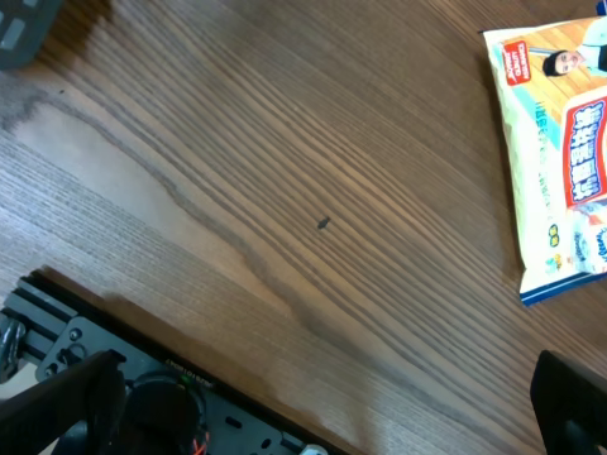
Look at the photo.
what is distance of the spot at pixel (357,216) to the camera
343 mm.
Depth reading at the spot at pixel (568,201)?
315 mm.
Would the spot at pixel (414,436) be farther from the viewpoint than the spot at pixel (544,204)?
Yes.
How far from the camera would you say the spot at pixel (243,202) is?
339 mm.
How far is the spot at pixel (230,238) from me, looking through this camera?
345 mm.
